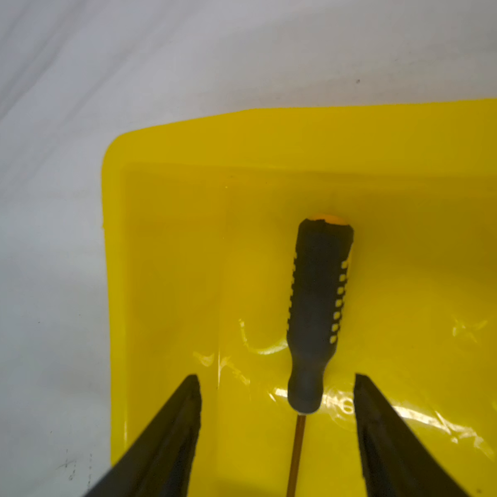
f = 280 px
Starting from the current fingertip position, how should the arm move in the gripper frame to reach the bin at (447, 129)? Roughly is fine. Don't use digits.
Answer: right by four centimetres / up by eight centimetres / forward by zero centimetres
